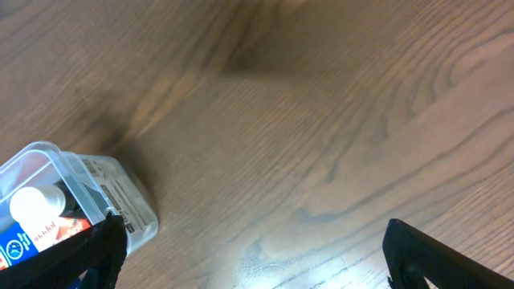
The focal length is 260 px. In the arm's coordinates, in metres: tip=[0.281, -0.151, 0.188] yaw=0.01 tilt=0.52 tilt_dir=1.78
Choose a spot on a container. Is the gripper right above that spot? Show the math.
Container: pixel (42, 167)
Spot straight below the gripper: (275, 188)
Offset right in the image ≈ -0.203 m
Offset up in the image ≈ 0.023 m
Image right, in the arm's axes = (cos(yaw), sin(yaw)) = (cos(0.01), sin(0.01)) = (1.000, 0.010)
Image up, in the arm's axes = (-sin(yaw), cos(yaw)) = (-0.010, 1.000)
Move = offset right × image right + offset up × image up = -0.203 × (1.000, 0.010) + 0.023 × (-0.010, 1.000) = (-0.203, 0.021) m
Goal = tip + move = (0.281, -0.151) + (-0.203, 0.021) = (0.078, -0.130) m
Distance to move = √((-0.203)² + 0.021²) = 0.204 m
Lined up (within 0.02 m)? 0.204 ≥ 0.02, so no
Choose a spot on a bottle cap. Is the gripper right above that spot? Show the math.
Bottle cap: pixel (38, 201)
Spot straight below the gripper: (275, 188)
Offset right in the image ≈ -0.177 m
Offset up in the image ≈ -0.003 m
Image right, in the arm's axes = (cos(yaw), sin(yaw)) = (cos(0.01), sin(0.01)) = (1.000, 0.010)
Image up, in the arm's axes = (-sin(yaw), cos(yaw)) = (-0.010, 1.000)
Move = offset right × image right + offset up × image up = -0.177 × (1.000, 0.010) + (-0.003) × (-0.010, 1.000) = (-0.177, -0.005) m
Goal = tip + move = (0.281, -0.151) + (-0.177, -0.005) = (0.104, -0.156) m
Distance to move = √((-0.177)² + (-0.005)²) = 0.177 m
Lined up (within 0.02 m)? 0.177 ≥ 0.02, so no
